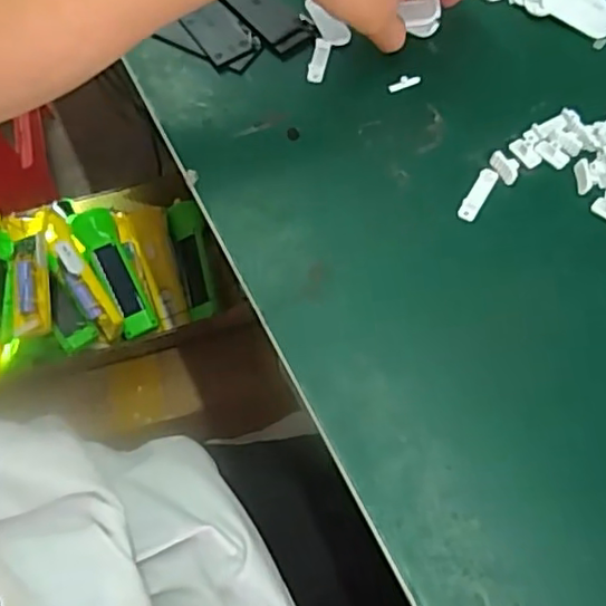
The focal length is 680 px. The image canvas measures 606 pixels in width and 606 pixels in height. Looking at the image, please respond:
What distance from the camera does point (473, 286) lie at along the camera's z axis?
36.7 cm

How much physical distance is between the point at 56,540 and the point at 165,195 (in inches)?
25.33

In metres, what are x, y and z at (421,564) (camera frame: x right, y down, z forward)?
(0.053, 0.116, 0.304)

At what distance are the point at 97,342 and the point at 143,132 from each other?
2.038 ft

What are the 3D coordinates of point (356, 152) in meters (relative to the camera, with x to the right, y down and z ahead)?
(0.033, -0.092, 0.408)

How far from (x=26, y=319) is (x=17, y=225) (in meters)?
0.131

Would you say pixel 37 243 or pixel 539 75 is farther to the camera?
pixel 37 243

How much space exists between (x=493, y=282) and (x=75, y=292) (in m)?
0.590

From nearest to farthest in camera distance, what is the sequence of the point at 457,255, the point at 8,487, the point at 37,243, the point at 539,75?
the point at 8,487 → the point at 457,255 → the point at 539,75 → the point at 37,243

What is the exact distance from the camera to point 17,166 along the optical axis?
125.4cm

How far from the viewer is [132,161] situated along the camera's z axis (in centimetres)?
138.6

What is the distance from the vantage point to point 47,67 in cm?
35.0

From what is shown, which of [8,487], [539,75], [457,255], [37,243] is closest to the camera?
[8,487]

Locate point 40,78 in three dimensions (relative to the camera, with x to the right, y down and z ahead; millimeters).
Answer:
(-136, -117, 354)

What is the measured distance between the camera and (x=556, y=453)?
1.065 ft

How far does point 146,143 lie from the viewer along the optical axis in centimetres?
135.1

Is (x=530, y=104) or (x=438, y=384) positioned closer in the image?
(x=438, y=384)

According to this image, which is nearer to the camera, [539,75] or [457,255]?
[457,255]

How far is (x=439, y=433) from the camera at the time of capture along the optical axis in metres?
0.335

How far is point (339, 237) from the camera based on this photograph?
15.20 inches

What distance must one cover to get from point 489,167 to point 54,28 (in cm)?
24.7

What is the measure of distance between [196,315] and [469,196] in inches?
21.15

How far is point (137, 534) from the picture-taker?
15.11 inches
